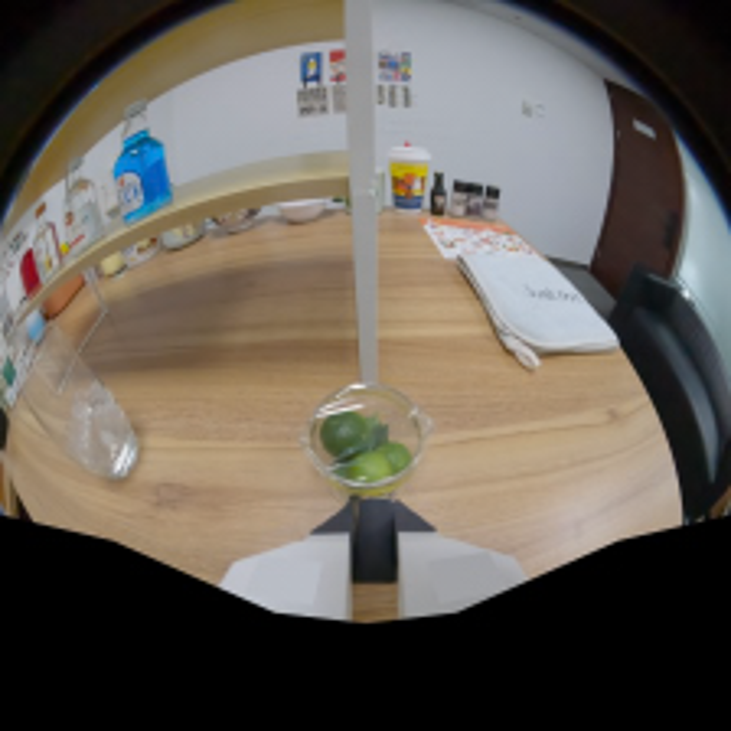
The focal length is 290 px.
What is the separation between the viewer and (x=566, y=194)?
1.53m

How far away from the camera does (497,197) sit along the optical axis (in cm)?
48.0

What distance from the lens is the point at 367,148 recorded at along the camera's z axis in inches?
3.71

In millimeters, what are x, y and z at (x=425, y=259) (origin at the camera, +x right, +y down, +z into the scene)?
(85, -154, 379)

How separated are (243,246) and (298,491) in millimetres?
436

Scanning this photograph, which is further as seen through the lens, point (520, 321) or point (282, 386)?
point (520, 321)

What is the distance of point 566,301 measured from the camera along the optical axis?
0.29m

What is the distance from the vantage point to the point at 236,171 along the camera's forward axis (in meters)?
0.19

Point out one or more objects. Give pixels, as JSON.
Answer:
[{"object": "small glass bowl", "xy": [373, 438]}]

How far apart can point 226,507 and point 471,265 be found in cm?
35.9

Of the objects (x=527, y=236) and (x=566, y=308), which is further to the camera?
(x=527, y=236)

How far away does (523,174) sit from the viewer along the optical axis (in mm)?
1478

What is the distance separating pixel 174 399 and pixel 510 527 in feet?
0.96

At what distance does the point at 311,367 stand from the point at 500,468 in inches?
6.81

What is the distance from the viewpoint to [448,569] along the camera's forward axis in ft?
0.22

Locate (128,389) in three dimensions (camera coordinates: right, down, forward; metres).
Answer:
(-0.256, 0.024, 0.227)

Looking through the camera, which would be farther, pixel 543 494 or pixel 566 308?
pixel 566 308

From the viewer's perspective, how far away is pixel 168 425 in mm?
201
